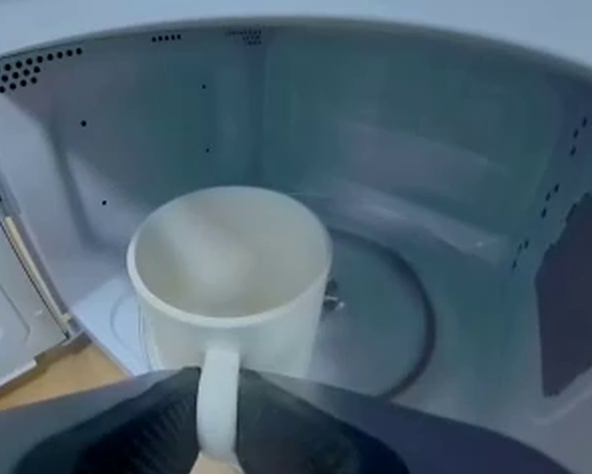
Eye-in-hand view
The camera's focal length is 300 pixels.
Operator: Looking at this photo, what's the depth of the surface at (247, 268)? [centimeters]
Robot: 14.8
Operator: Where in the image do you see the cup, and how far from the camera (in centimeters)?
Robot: (227, 278), 14.7 centimeters
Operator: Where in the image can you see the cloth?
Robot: not in view
